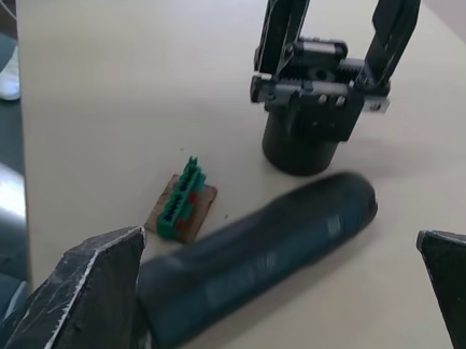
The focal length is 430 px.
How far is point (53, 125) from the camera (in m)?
0.248
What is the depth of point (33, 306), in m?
0.064
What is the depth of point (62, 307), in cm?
6.3
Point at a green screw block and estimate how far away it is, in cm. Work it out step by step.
Position in the image: (179, 208)
Edges: (163, 237), (200, 170)
Size in the image = √((200 − 163)² + (237 − 170)²) = 77 px
True size ≈ 4.0 cm
Distance = focal length × true size ÷ size in the image = 430 × 4.0 ÷ 77 = 22.3 cm
